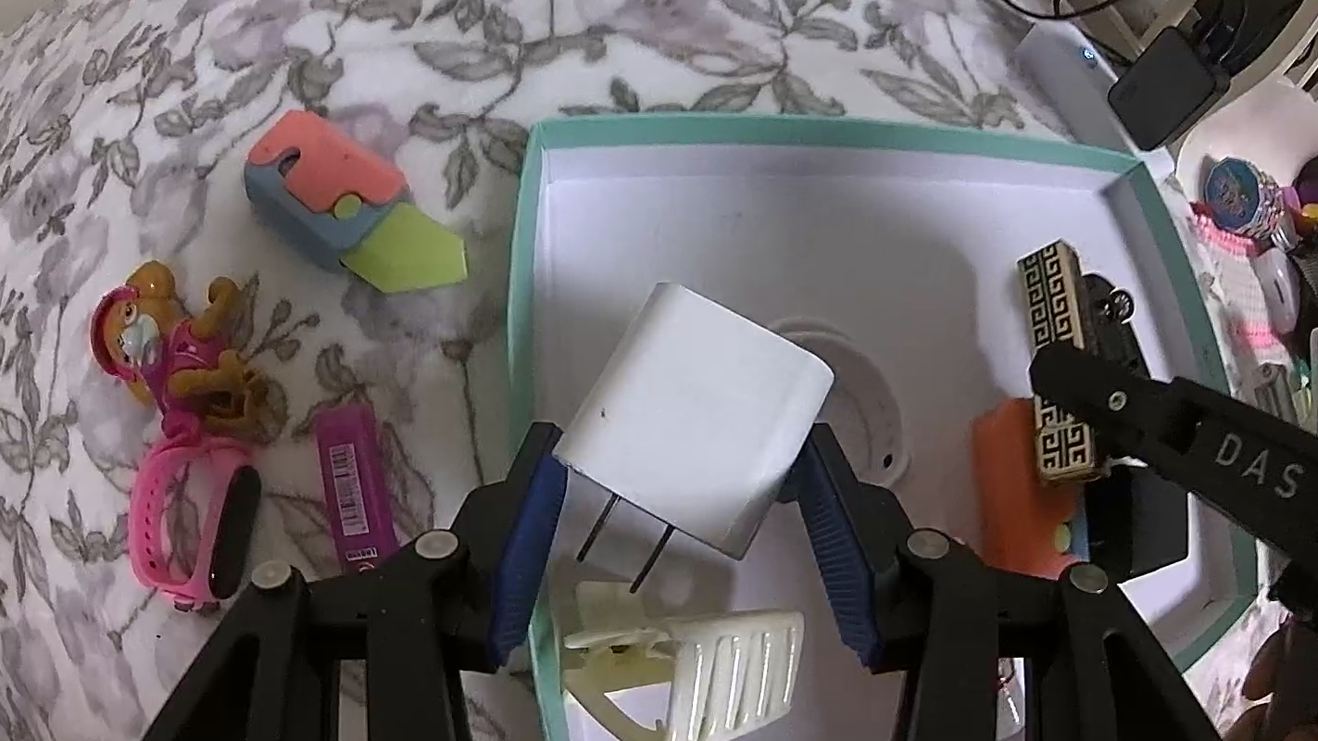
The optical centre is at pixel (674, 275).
camera frame is x right, y down, z forward. where is the pink watch, in cm?

(-13.3, 6.8, 12.0)

